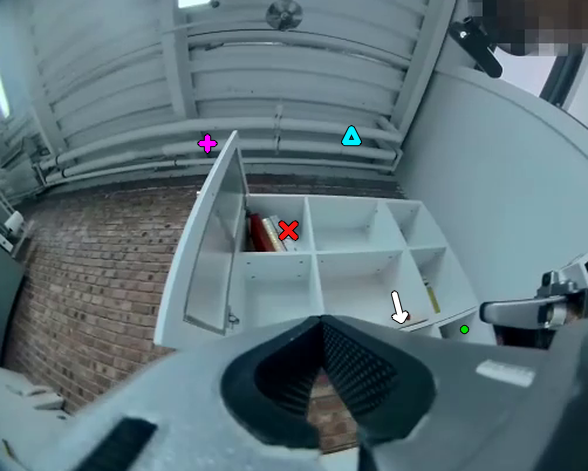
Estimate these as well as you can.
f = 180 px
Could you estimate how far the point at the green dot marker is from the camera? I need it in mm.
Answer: 604 millimeters.
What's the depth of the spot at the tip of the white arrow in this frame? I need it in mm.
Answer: 502 millimeters.
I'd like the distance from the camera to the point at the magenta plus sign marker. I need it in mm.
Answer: 1202 millimeters.
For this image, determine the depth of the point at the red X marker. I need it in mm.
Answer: 975 millimeters.
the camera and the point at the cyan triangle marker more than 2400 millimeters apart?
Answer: No.
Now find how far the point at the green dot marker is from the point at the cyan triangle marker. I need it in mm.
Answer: 1441 millimeters.
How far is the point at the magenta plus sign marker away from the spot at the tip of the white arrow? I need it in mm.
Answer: 1584 millimeters.
